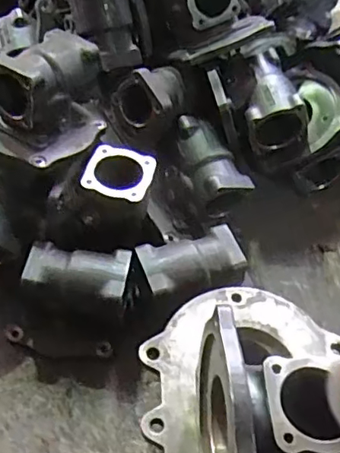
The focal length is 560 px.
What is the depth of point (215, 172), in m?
0.729
